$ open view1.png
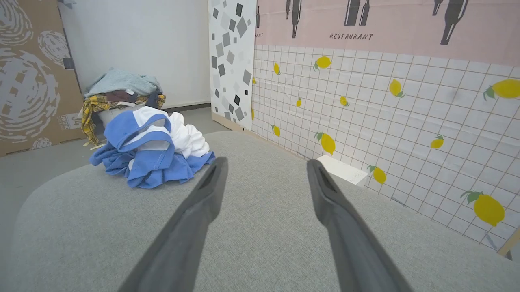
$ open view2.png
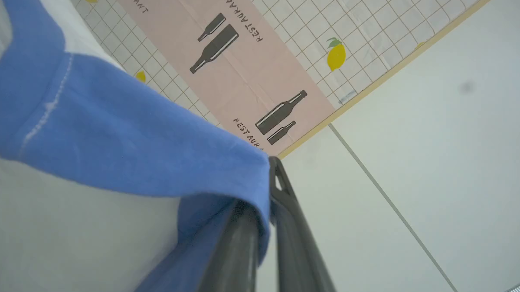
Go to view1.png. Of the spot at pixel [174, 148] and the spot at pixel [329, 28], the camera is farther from the spot at pixel [329, 28].
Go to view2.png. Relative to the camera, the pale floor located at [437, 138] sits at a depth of 0.77 m.
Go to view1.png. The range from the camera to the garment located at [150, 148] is 0.34 m.
